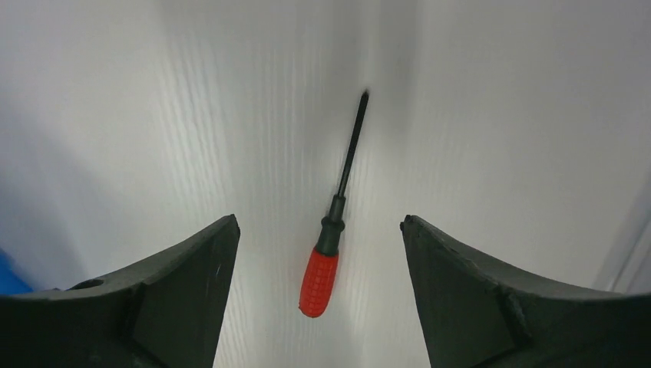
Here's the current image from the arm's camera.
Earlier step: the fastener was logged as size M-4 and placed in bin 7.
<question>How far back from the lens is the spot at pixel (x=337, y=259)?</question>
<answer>About 25 centimetres.</answer>
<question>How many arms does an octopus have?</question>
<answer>An octopus has eight arms.</answer>
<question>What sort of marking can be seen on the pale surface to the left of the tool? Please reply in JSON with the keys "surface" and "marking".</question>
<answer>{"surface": "pale", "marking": "faint stripes"}</answer>
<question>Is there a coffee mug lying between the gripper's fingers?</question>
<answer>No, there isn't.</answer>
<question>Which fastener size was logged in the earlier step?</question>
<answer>M-4</answer>
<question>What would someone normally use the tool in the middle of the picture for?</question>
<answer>It is normally used for turning screws to tighten or loosen them.</answer>
